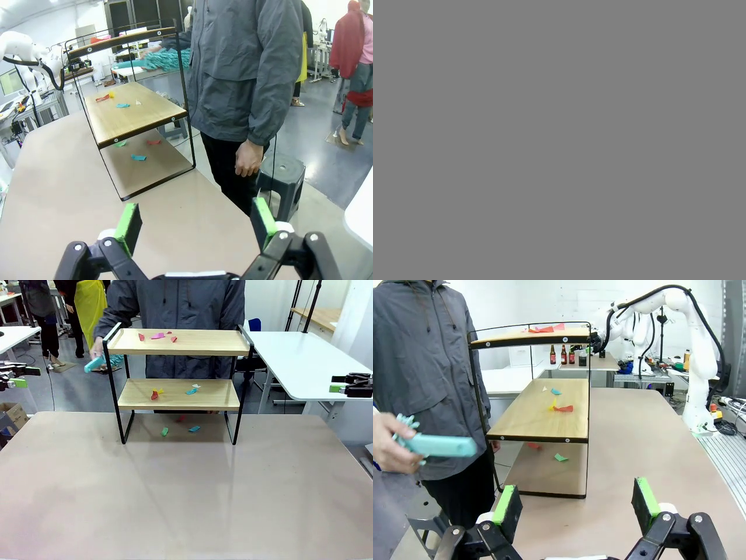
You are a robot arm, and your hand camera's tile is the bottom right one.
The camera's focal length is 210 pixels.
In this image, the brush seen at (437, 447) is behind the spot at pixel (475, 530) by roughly eighteen centimetres.
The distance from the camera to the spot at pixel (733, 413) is one hundred six centimetres.
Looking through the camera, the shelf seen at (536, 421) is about forty-five centimetres away.
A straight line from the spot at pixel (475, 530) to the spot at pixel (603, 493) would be forty-one centimetres long.
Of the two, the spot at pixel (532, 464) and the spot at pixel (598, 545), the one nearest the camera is the spot at pixel (598, 545).
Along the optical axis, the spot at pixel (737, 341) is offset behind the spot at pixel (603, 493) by one hundred forty-nine centimetres.
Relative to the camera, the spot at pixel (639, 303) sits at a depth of eighty-five centimetres.
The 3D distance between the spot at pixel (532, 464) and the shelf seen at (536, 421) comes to eighteen centimetres.
